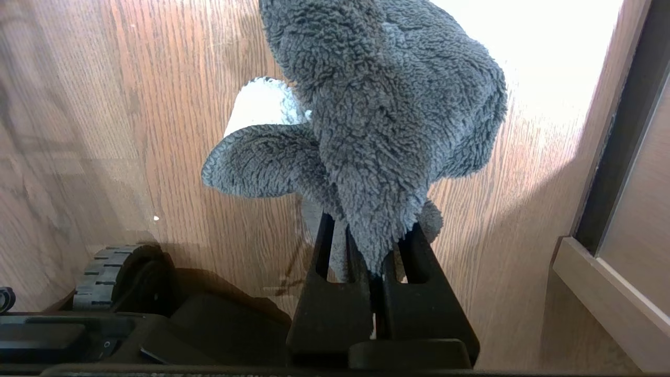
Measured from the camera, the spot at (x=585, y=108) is 42.5 cm away.
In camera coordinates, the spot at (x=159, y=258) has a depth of 51.3 cm.
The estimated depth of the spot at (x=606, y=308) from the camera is 41.1 cm.
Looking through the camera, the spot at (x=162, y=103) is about 43.8 cm away.
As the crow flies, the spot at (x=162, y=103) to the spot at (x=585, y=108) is 54.9 cm.
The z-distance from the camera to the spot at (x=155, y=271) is 49.0 cm.
